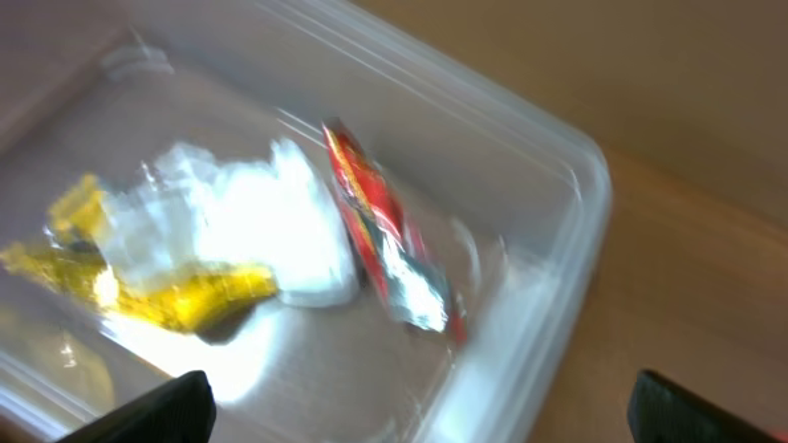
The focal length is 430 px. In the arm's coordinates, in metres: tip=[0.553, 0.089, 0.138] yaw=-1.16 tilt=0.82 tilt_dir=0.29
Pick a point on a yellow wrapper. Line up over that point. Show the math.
Yellow wrapper: at (190, 305)
Where the gripper would land: (388, 396)
Gap right in the picture ≈ -0.102 m
Gap up in the picture ≈ 0.041 m
Picture right, in the arm's axes = (cos(yaw), sin(yaw)) = (cos(-1.16), sin(-1.16)) = (0.399, -0.917)
Picture up, in the arm's axes = (-sin(yaw), cos(yaw)) = (0.917, 0.399)
Move = gap right × picture right + gap up × picture up = -0.102 × (0.399, -0.917) + 0.041 × (0.917, 0.399) = (-0.003, 0.110) m
Goal = tip + move = (0.553, 0.089) + (-0.003, 0.110) = (0.550, 0.199) m
Distance to move = √((-0.003)² + 0.110²) = 0.110 m
Lined up before moving (within 0.02 m)? 0.110 ≥ 0.02, so no
